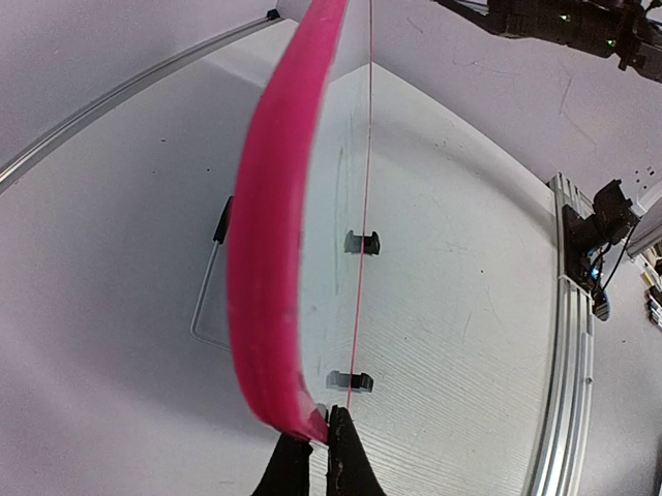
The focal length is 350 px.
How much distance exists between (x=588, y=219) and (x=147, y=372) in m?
0.713

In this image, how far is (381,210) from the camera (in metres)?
0.444

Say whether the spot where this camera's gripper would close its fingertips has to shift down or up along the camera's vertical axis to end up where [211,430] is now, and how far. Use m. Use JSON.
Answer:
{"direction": "down", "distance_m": 0.105}

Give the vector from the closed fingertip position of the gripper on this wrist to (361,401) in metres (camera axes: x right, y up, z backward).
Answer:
(0.037, -0.099, -0.215)

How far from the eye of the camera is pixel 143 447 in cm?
22.7

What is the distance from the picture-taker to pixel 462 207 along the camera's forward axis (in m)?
0.507

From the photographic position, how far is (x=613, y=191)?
46.1 cm

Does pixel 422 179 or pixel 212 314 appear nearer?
pixel 212 314

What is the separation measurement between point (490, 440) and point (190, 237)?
396 millimetres

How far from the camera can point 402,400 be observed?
1.053 feet

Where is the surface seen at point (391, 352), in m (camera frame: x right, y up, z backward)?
(0.071, -0.114, -0.345)

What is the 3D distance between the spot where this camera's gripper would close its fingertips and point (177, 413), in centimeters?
21.9

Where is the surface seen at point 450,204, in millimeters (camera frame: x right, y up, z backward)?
(191, 56, -500)

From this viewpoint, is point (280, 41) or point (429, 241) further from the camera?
point (280, 41)

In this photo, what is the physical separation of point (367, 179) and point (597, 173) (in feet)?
1.896

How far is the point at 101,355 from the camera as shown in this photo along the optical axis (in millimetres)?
252

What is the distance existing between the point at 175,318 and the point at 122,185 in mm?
165

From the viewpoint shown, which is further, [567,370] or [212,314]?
[567,370]

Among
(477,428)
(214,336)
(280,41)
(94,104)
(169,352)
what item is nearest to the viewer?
(169,352)

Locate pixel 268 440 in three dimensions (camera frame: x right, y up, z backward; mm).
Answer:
(-46, -169, -265)

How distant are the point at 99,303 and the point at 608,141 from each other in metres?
0.899

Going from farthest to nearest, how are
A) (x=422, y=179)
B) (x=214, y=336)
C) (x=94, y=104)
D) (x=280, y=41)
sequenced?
(x=280, y=41) > (x=422, y=179) > (x=94, y=104) > (x=214, y=336)

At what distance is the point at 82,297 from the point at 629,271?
1.022 m

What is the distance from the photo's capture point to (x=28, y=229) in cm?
27.7

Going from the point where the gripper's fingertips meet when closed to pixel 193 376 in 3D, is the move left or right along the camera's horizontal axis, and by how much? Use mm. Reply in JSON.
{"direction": "left", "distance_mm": 110}

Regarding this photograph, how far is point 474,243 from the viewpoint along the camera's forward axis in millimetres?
473

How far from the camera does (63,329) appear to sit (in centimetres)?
24.9
